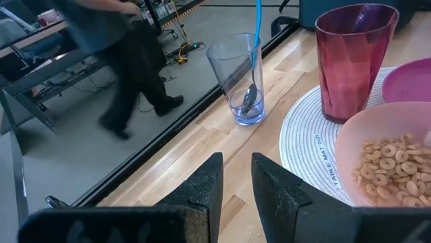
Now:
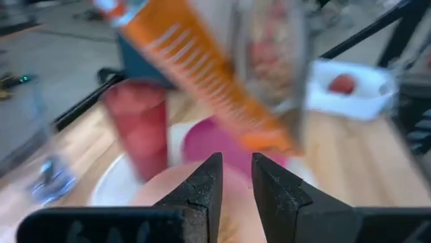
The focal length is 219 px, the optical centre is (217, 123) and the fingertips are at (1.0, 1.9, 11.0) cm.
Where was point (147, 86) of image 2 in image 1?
[359, 11]
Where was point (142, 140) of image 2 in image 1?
[344, 73]
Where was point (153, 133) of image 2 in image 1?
[360, 66]
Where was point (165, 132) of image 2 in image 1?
[373, 69]
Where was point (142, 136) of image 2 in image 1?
[345, 69]
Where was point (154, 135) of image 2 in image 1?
[362, 68]
